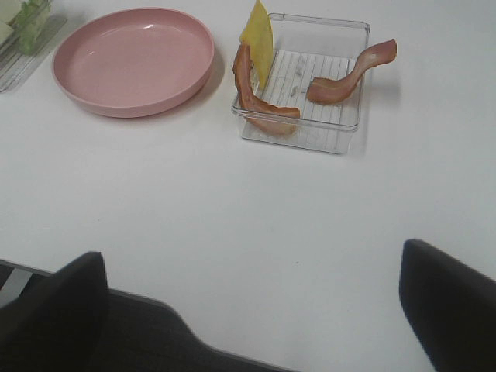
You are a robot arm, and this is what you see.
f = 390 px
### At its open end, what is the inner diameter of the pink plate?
19.2 cm

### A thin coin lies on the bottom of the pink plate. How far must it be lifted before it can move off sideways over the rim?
2.3 cm

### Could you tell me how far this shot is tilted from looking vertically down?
34 degrees

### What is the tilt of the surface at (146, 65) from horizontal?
1 degree

